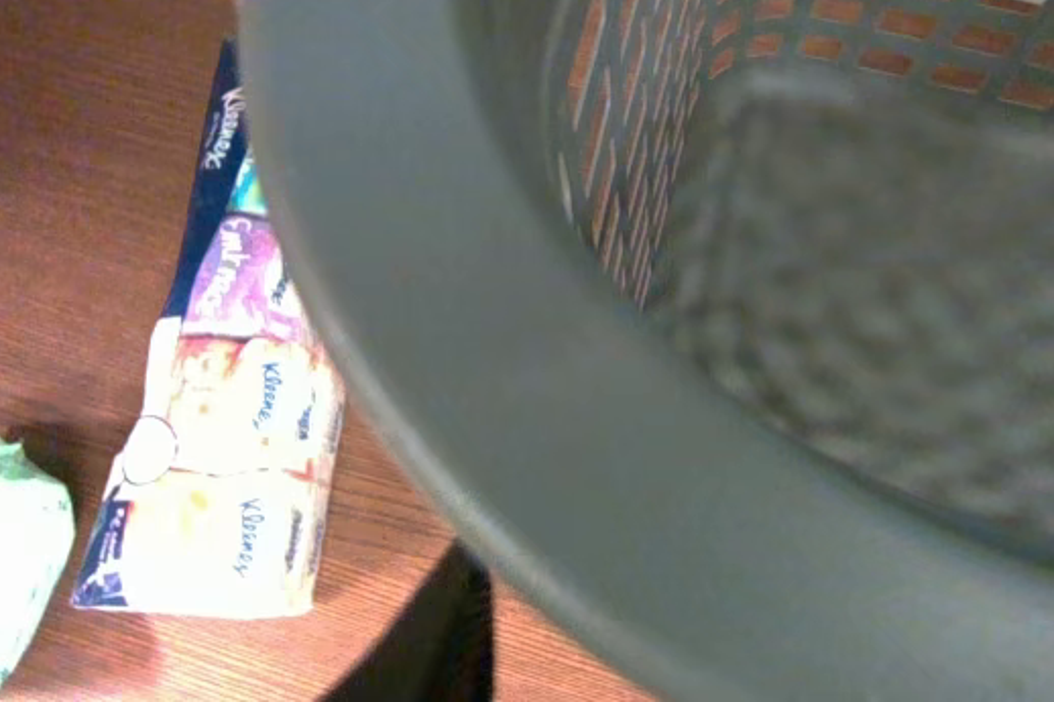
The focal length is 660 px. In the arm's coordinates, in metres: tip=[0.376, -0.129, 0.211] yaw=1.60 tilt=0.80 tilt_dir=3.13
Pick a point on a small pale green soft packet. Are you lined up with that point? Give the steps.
Small pale green soft packet: pixel (15, 505)
Going straight down, the gripper lands at: (590, 571)
Gap right in the picture ~ -0.236 m
Gap up in the picture ~ 0.022 m
Picture right, in the arm's axes = (cos(yaw), sin(yaw)) = (cos(1.60), sin(1.60)) = (-0.029, 1.000)
Picture up, in the arm's axes = (-sin(yaw), cos(yaw)) = (-1.000, -0.029)
Move = gap right * picture right + gap up * picture up = -0.236 * (-0.029, 1.000) + 0.022 * (-1.000, -0.029) = (-0.015, -0.237) m
New position = tip + move = (0.376, -0.129) + (-0.015, -0.237) = (0.361, -0.366) m
Distance to move = sqrt((-0.015)**2 + (-0.237)**2) = 0.237 m
Lined up (within 0.02 m)? 0.237 >= 0.02, so no
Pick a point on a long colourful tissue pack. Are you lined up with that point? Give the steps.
Long colourful tissue pack: pixel (210, 525)
Going straight down, the gripper lands at: (590, 571)
Gap right in the picture ~ -0.146 m
Gap up in the picture ~ 0.014 m
Picture right, in the arm's axes = (cos(yaw), sin(yaw)) = (cos(1.60), sin(1.60)) = (-0.029, 1.000)
Picture up, in the arm's axes = (-sin(yaw), cos(yaw)) = (-1.000, -0.029)
Move = gap right * picture right + gap up * picture up = -0.146 * (-0.029, 1.000) + 0.014 * (-1.000, -0.029) = (-0.010, -0.146) m
New position = tip + move = (0.376, -0.129) + (-0.010, -0.146) = (0.366, -0.275) m
Distance to move = sqrt((-0.010)**2 + (-0.146)**2) = 0.146 m
Lined up (within 0.02 m)? 0.146 >= 0.02, so no
